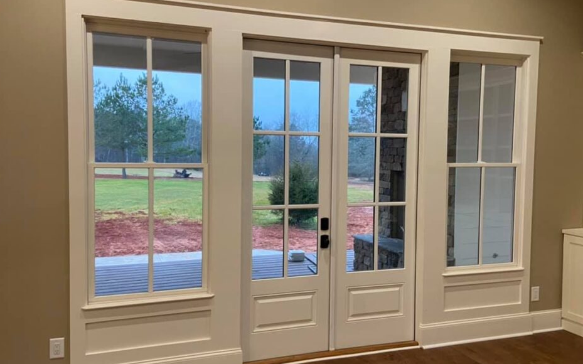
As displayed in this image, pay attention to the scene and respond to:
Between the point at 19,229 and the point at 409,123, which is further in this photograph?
the point at 409,123

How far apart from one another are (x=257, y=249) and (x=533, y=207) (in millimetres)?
2315

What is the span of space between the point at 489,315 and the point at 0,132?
365 centimetres

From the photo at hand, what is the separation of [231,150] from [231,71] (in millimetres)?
498

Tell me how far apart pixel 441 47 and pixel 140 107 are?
2178mm

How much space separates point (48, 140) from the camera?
292 cm

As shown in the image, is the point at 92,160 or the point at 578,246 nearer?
the point at 92,160

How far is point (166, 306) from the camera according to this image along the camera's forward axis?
3.17 m

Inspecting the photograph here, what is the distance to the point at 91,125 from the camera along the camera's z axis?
9.94 feet

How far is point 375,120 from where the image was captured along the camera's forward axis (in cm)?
370

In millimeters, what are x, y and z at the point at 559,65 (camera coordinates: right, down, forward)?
(2200, -955, 4143)

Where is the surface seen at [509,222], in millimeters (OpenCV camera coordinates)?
(1790, 332, 4122)

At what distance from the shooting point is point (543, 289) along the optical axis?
419 centimetres

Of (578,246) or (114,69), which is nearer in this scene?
(114,69)

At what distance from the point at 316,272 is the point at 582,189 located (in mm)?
2467

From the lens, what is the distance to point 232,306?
10.8ft

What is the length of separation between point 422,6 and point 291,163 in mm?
1495

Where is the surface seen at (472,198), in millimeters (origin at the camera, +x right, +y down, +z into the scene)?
(1424, 126, 3971)

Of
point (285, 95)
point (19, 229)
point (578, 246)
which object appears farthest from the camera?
point (578, 246)

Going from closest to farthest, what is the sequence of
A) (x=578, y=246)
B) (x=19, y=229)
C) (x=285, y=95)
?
1. (x=19, y=229)
2. (x=285, y=95)
3. (x=578, y=246)

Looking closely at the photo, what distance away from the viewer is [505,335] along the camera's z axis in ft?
13.3

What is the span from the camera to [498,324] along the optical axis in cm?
403

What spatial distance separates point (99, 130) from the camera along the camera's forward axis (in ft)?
10.1
